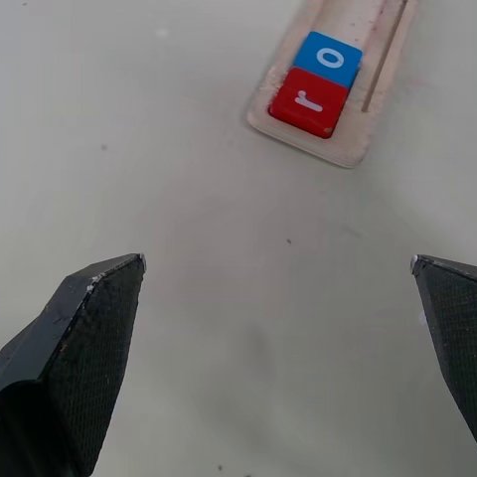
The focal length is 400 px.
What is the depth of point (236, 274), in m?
0.153
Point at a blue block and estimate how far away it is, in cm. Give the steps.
Location: (328, 59)
Edge pixels: (301, 47), (357, 70)
Span in pixels = sqrt((357 - 301)**2 + (70 - 47)**2) = 61 px
Real span ~ 3.2 cm
Distance = focal length * real span / span in pixels = 400 * 3.2 / 61 = 21.0 cm
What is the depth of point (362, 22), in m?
0.224
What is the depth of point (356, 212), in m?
0.173
